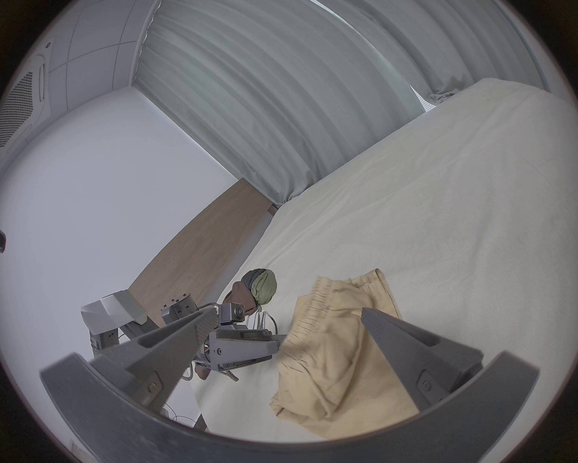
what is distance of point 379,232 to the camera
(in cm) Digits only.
35.0
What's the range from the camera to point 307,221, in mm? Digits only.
761
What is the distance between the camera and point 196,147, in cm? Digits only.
128.5
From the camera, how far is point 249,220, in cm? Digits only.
131.3
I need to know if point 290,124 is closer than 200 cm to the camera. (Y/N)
Y
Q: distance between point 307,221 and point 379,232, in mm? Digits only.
434
